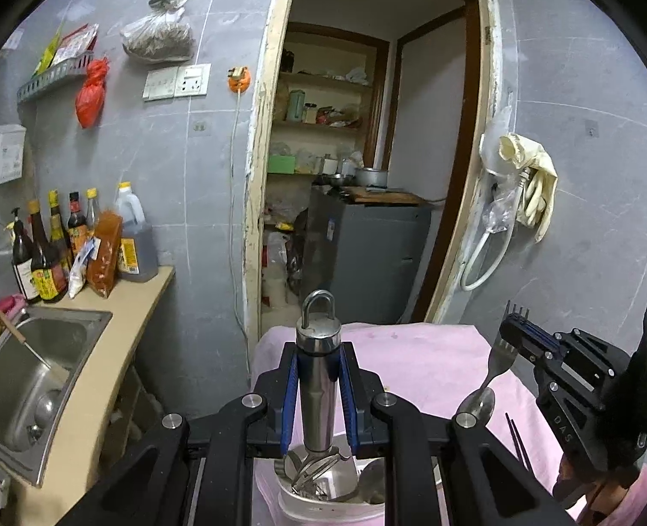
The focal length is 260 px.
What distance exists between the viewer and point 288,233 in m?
1.839

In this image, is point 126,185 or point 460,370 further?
point 126,185

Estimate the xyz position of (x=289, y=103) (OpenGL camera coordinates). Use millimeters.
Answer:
(-232, 1150, -1632)

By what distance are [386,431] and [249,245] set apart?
2.223ft

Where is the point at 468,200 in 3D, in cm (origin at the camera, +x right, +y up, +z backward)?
(49.9, 22.2, -79.8)

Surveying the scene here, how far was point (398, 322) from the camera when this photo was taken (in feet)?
4.695

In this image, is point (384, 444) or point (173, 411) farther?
point (173, 411)

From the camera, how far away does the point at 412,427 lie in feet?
0.204

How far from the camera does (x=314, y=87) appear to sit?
1656 mm

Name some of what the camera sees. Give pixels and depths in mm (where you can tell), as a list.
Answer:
- white plastic utensil holder (330, 513)
- pink floral cloth (425, 353): 473 mm

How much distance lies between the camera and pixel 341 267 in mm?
1178

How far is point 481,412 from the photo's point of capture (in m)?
0.192

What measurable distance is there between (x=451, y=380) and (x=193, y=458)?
481mm

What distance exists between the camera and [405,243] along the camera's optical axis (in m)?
1.231

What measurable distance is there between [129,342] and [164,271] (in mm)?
289

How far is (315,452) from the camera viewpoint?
0.421ft

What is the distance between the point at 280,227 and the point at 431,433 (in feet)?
6.147

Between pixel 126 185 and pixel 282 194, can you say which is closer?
pixel 126 185
